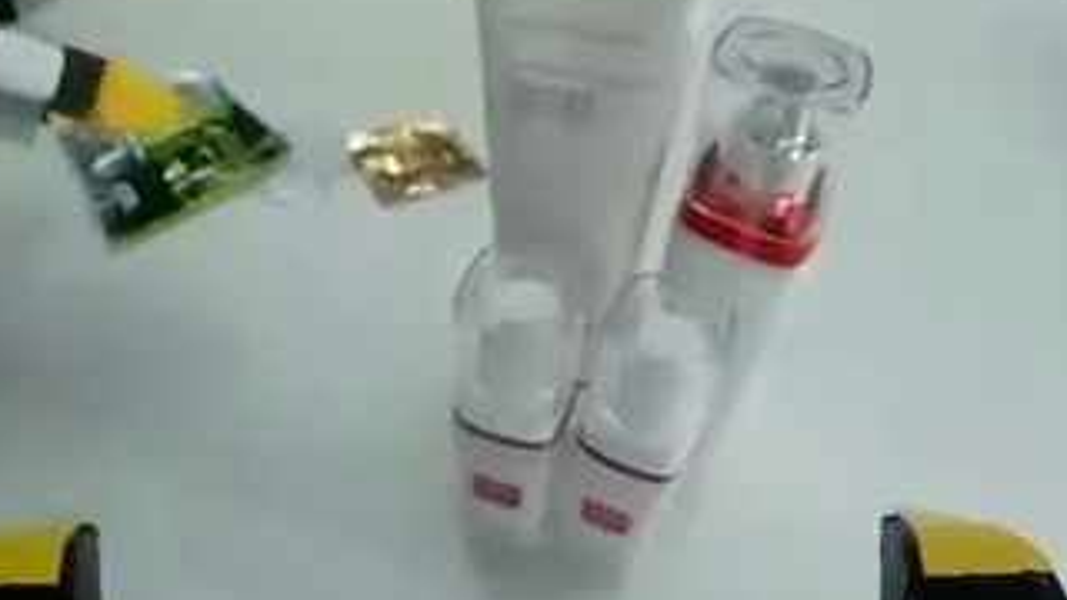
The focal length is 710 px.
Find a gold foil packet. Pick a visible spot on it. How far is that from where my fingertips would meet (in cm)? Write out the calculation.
Where the fingertips would meet: pixel (546, 508), depth ≈ 12.8 cm
Gold foil packet: pixel (421, 158), depth ≈ 39.9 cm
Ahead = object depth - fingertip depth = 39.9 - 12.8 = 27.1 cm
Right of the fingertips ≈ -4.8 cm
Down from the fingertips ≈ -9.1 cm
Distance = √(ahead² + right² + down²) = √(27.1² + (-4.8)² + (-9.1)²) = 29.0 cm
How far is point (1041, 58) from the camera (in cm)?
54.8
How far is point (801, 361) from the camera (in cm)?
28.7
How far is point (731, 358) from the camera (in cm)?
18.6
